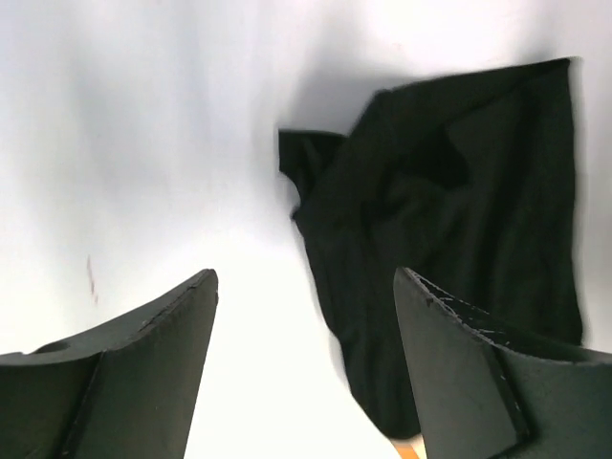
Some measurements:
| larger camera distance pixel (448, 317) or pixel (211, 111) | Pixel (211, 111) |
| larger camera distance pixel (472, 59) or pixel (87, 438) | Pixel (472, 59) |
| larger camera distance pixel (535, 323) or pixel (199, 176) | Pixel (535, 323) |
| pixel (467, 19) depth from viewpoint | 7.5 in |
